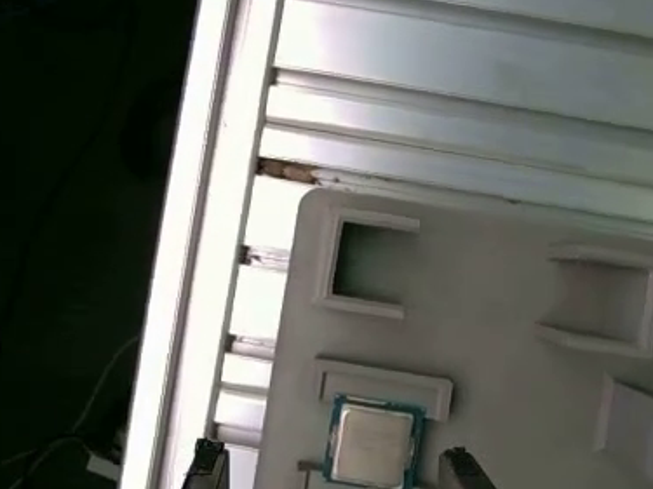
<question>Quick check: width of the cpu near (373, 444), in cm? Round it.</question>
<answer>4 centimetres</answer>
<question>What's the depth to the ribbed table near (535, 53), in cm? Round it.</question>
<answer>30 centimetres</answer>
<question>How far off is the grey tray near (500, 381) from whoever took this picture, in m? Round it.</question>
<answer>0.30 metres</answer>
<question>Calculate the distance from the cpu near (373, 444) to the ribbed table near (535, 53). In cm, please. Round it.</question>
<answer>18 centimetres</answer>
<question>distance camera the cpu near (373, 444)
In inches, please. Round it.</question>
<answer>11 inches</answer>
